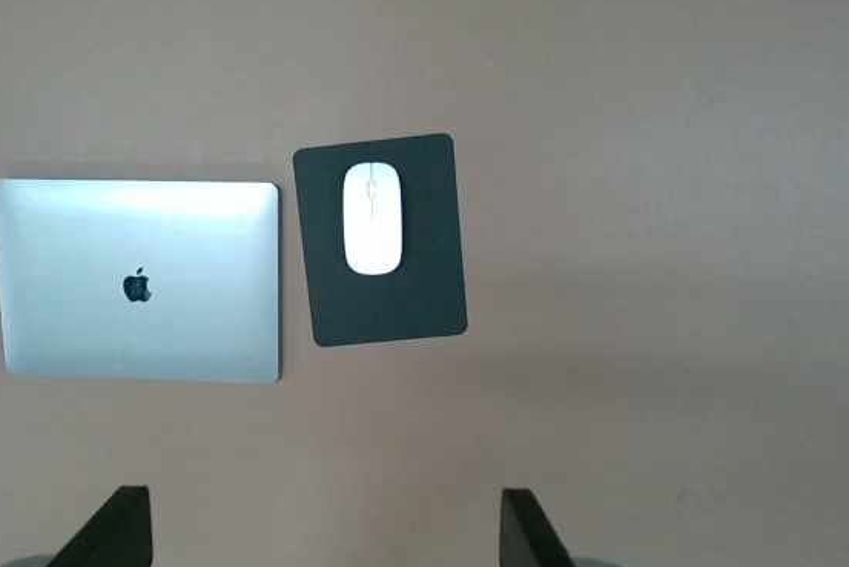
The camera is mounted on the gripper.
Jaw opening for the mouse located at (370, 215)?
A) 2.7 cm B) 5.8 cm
B
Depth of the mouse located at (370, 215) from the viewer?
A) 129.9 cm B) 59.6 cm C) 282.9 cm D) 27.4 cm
B
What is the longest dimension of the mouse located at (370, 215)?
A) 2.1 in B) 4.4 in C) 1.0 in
B
